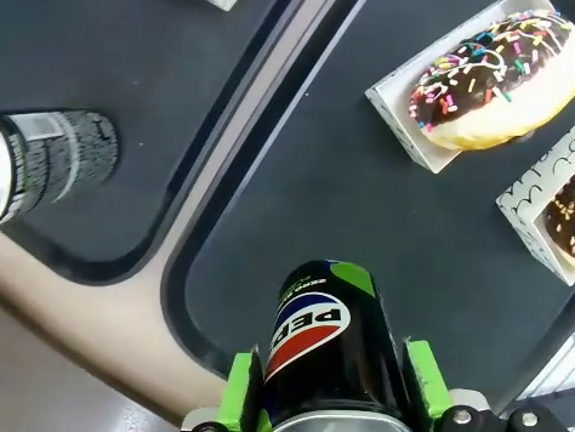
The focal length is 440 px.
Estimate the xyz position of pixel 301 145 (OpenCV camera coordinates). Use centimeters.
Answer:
(0.8, -4.2, 25.7)

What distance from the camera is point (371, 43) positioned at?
0.239 meters

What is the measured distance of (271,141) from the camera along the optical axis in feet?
0.844

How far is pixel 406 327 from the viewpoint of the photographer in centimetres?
28.1

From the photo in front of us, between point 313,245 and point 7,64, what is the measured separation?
0.248 meters

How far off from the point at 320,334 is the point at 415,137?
0.368 feet

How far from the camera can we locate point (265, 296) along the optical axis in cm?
28.2

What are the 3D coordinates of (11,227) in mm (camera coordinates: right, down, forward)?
(-203, 6, 279)

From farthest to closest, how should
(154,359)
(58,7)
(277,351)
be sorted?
(154,359) → (58,7) → (277,351)

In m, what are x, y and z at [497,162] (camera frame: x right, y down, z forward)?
(0.130, -0.035, 0.250)

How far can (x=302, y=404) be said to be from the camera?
10.6 cm

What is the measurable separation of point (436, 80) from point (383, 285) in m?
0.139

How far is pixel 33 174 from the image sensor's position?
17.1cm

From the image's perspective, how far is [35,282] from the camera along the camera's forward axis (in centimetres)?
29.4

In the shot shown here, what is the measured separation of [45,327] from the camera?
302 millimetres

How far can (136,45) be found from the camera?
248 mm

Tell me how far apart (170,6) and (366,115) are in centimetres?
13.6

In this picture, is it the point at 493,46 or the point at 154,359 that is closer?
the point at 493,46

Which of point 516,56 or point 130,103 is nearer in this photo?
point 516,56

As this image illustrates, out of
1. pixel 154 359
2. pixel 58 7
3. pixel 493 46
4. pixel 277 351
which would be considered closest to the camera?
pixel 277 351

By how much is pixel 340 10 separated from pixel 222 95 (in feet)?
0.280

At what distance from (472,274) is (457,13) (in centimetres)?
16.6

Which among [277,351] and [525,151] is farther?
[525,151]
